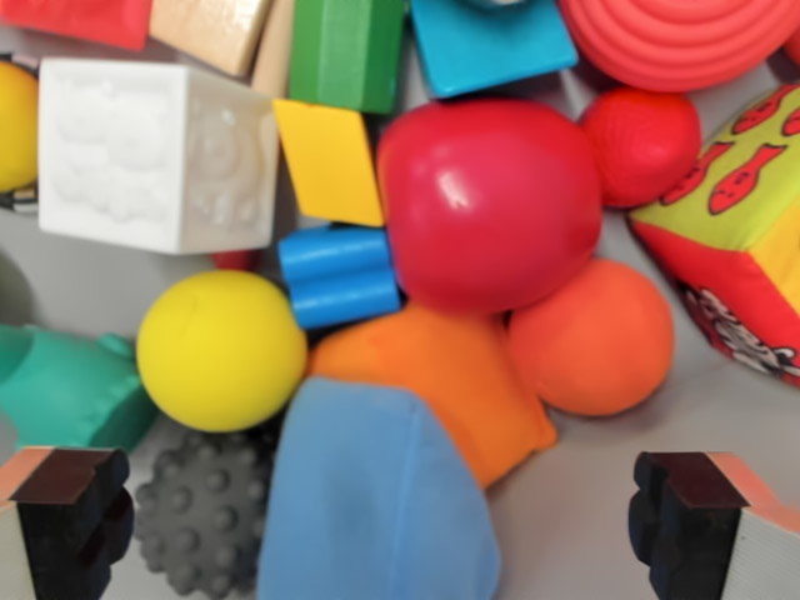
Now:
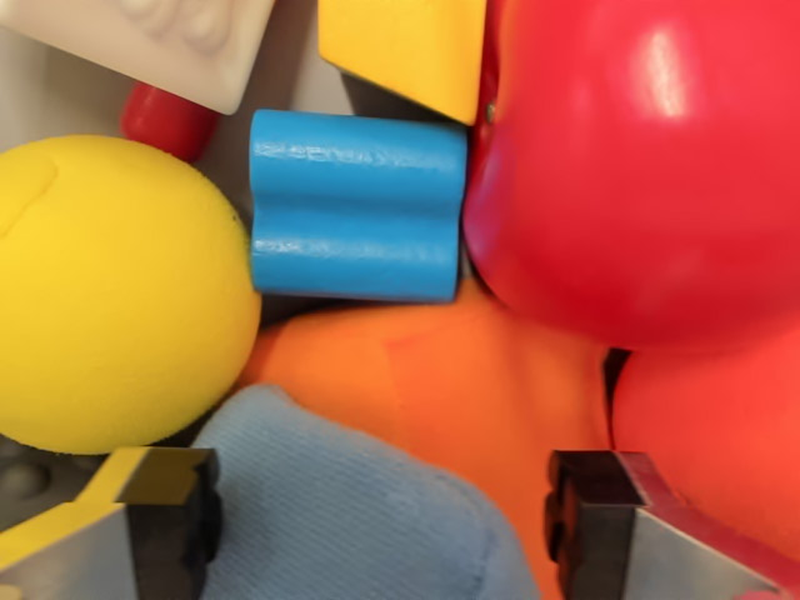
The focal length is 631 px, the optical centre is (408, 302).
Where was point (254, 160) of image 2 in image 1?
[284, 266]
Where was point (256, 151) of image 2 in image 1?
[284, 262]
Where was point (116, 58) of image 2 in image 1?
[216, 245]
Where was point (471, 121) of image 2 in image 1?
[382, 224]
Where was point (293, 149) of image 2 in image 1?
[301, 256]
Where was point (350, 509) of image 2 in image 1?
[360, 413]
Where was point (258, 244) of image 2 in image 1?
[296, 306]
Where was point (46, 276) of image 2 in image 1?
[206, 346]
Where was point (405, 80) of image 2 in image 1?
[344, 214]
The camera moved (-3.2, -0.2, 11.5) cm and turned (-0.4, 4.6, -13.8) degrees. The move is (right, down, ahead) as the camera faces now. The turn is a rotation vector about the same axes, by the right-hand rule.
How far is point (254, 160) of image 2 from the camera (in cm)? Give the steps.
Match in image 1: (284, 266)
Lens distortion: small
With the camera's turn undone = (284, 266) rotated by (0.4, -4.6, 13.8) degrees = (244, 226)
Shift in y = 226 - 160 = 66 px
Pixels from centre = 226 - 302 = -76 px
Depth = (focal length · move down - pixels from centre · move ahead) / shift = (631 · (-0.2) - (-76) · 11.5) / 66 = (-126.2 - (-874)) / 66 = 747.8 / 66 = 11.3 cm
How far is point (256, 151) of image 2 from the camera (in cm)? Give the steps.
Match in image 1: (284, 262)
Lens distortion: small
With the camera's turn undone = (284, 262) rotated by (0.4, -4.6, 13.8) degrees = (245, 222)
Shift in y = 222 - 151 = 71 px
Pixels from centre = 222 - 302 = -80 px
Depth = (focal length · move down - pixels from centre · move ahead) / shift = (631 · (-0.2) - (-80) · 11.5) / 71 = (-126.2 - (-920)) / 71 = 793.8 / 71 = 11.2 cm
